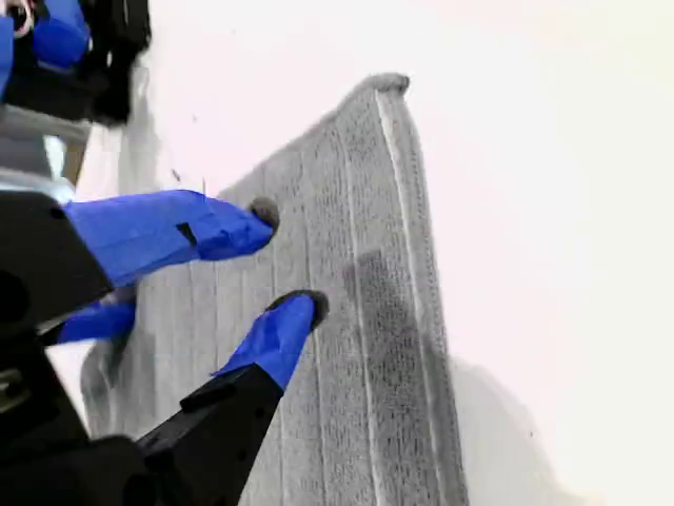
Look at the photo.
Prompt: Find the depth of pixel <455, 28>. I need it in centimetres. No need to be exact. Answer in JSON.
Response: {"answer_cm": 13}

